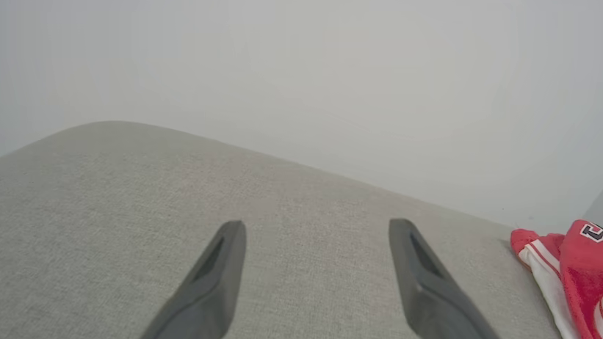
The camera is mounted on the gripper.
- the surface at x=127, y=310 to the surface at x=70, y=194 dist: 16 centimetres
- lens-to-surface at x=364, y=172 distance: 72 centimetres
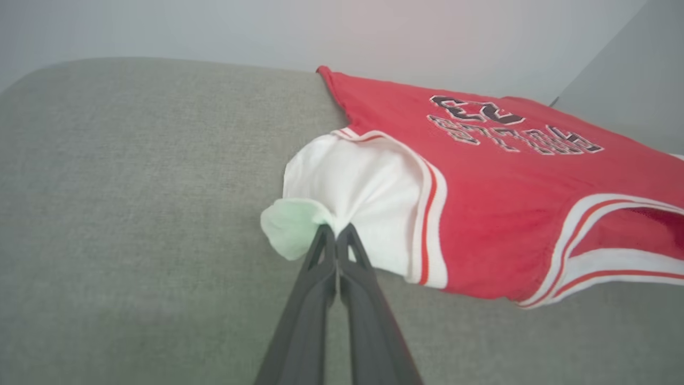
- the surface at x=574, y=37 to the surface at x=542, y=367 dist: 52 centimetres
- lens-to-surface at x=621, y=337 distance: 19 centimetres
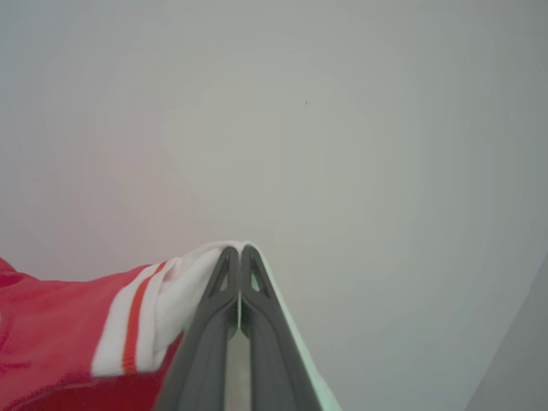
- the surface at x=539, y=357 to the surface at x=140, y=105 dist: 40 centimetres
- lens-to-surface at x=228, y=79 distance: 21 centimetres
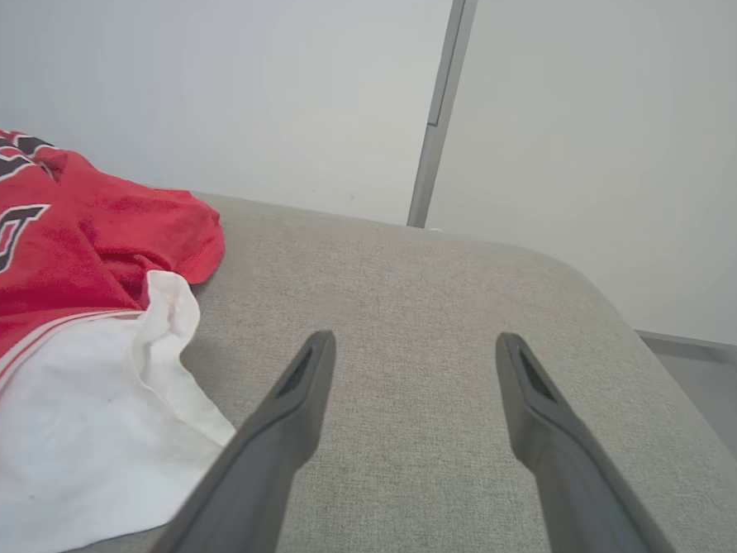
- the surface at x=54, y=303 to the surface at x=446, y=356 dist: 23 centimetres
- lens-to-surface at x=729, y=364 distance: 92 centimetres
